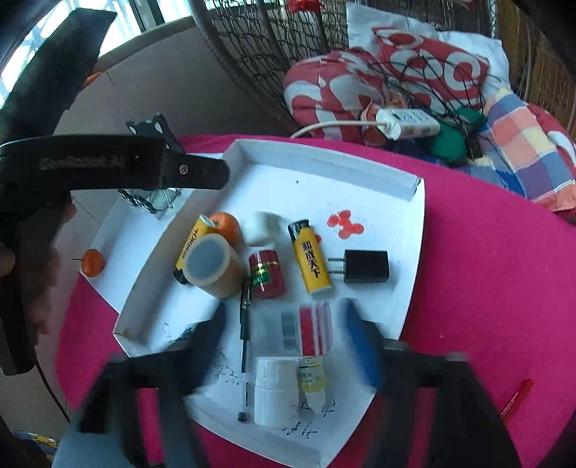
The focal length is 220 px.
Determine whether the point at (168, 142) is positioned farther from the camera than the point at (127, 350).
Answer:
Yes.
Determine whether the point at (413, 332) is positioned farther from the camera than the point at (360, 169).
Answer:
No.
Determine whether the point at (379, 311) is positioned farther from the camera than the point at (147, 365).
Answer:
Yes.
Can you estimate how far the point at (168, 142) is from the point at (413, 332)?
Answer:
Roughly 0.39 meters in a straight line.
Is the separation between the point at (255, 350) and the camera under 0.1 meters?
Answer:
No.
How much is the distance from the point at (379, 311) to the point at (255, 350)?
Answer:
I get 0.12 meters.
